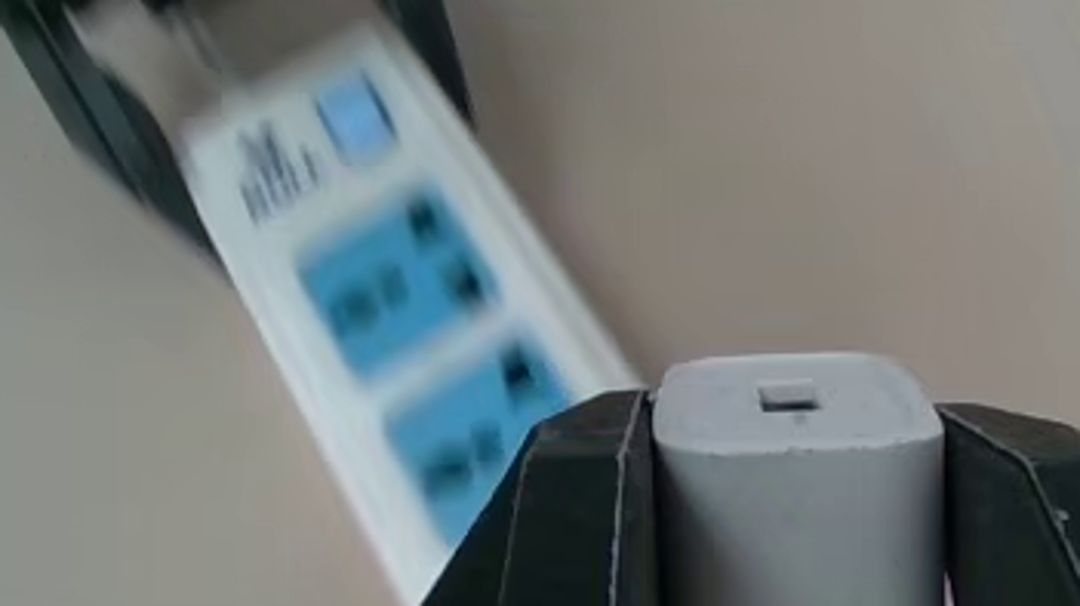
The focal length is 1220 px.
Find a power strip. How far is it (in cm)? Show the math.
Pixel: (423, 327)
Edge pixels: (283, 370), (536, 238)
Span in the image = sqrt((536 - 283)**2 + (370 - 238)**2) = 285 px
Real span ~ 5.7 cm
Depth = focal length * real span / span in the image = 1220 * 5.7 / 285 = 24.4 cm
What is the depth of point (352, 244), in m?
0.248
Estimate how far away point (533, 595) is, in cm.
6.8
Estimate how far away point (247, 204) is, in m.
0.252
